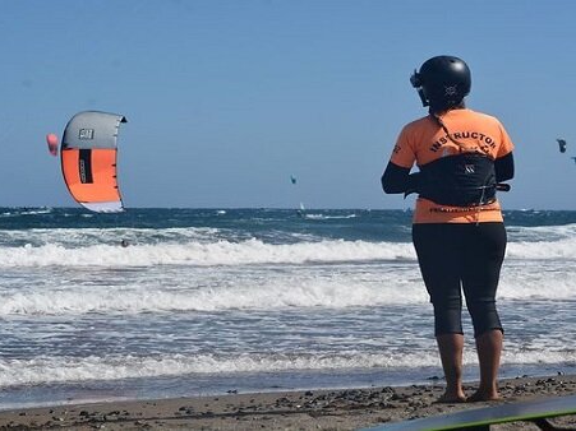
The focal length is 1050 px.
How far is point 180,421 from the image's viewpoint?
17.3 ft

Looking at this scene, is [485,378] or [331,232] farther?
[331,232]

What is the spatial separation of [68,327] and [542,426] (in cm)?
810

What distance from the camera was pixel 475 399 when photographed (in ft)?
16.4

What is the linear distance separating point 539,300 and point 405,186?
8790 millimetres

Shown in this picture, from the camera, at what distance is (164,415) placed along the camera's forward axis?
550 centimetres

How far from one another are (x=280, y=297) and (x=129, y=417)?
7.11 meters

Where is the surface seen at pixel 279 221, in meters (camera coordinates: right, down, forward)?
(-0.35, 0.23, 41.50)

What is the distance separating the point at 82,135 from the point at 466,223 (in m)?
4.37

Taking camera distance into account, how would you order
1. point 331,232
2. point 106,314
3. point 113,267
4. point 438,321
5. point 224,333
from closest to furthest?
point 438,321 → point 224,333 → point 106,314 → point 113,267 → point 331,232

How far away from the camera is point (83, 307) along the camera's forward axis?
11.6m

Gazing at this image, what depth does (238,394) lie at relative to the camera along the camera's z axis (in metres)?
6.40

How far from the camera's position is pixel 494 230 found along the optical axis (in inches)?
185

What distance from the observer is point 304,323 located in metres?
10.3

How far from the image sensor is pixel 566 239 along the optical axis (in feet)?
116

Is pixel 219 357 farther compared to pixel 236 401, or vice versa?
pixel 219 357

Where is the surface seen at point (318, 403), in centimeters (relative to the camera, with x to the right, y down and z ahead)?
(17, 102, 569)

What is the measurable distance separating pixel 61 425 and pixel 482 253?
224 cm

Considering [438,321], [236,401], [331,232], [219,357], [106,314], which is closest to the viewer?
[438,321]

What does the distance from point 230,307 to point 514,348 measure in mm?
4122

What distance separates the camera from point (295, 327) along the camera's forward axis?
999cm

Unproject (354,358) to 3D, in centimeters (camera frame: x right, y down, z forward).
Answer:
(49, 107, 780)
